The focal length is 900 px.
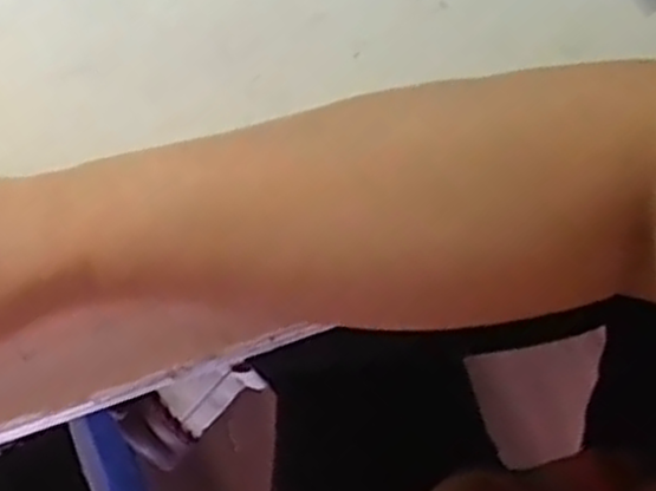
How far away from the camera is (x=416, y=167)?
0.308 m

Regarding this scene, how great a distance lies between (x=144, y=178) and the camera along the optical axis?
300mm

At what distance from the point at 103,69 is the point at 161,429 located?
0.277m

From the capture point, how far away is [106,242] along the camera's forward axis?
298mm

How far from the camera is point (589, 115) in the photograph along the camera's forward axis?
30.7 centimetres

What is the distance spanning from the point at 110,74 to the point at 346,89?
0.100m

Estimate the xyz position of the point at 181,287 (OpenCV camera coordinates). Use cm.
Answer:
(-5.1, 1.4, 30.7)

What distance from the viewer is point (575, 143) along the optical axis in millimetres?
304

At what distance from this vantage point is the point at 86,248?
0.297 meters

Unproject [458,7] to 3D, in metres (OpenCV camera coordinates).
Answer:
(0.056, -0.103, 0.388)

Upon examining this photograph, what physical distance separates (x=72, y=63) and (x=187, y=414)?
27.8cm

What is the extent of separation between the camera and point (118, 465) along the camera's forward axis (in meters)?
0.635

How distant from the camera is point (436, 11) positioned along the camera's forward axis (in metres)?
0.386

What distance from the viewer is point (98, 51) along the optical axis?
371 mm

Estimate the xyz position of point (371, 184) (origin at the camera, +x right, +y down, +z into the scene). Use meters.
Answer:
(0.014, -0.021, 0.305)

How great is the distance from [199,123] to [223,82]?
0.068ft
